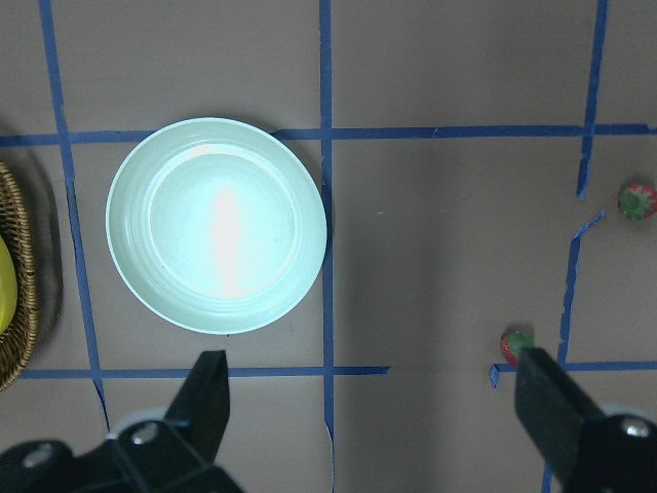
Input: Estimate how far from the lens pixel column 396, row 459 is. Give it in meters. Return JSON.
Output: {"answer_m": 0.520}
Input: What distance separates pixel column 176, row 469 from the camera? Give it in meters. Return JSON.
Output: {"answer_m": 0.081}
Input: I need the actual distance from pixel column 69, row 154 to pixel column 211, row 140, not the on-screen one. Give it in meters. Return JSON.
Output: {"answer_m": 0.134}
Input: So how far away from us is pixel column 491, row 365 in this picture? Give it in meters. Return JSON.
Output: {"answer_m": 0.493}
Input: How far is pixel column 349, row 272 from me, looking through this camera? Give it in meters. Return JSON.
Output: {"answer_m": 0.467}
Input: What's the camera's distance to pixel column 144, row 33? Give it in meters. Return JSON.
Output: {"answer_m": 0.412}
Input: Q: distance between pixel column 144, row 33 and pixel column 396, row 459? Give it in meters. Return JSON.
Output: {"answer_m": 0.487}
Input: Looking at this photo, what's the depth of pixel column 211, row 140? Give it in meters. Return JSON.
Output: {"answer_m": 0.424}
